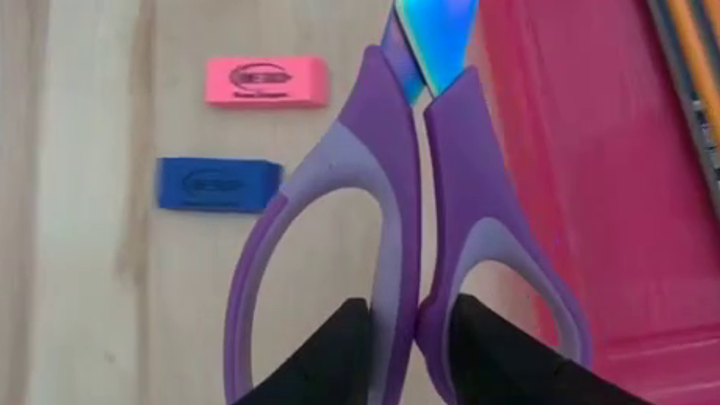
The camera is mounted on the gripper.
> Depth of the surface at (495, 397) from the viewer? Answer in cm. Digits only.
7
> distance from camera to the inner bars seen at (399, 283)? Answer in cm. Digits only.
10
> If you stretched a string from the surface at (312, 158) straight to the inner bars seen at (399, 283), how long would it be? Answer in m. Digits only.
0.03
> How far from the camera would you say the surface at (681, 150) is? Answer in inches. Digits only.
8
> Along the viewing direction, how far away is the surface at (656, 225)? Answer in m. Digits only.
0.20
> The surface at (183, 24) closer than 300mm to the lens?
yes
